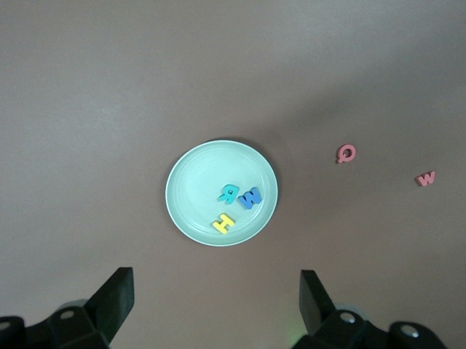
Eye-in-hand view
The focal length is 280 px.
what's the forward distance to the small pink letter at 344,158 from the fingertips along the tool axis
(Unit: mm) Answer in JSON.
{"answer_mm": 374}
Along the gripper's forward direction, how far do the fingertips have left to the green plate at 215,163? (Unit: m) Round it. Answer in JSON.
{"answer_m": 0.35}
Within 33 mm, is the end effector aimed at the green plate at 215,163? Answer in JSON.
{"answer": false}
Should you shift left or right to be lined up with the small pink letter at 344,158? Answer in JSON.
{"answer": "right"}
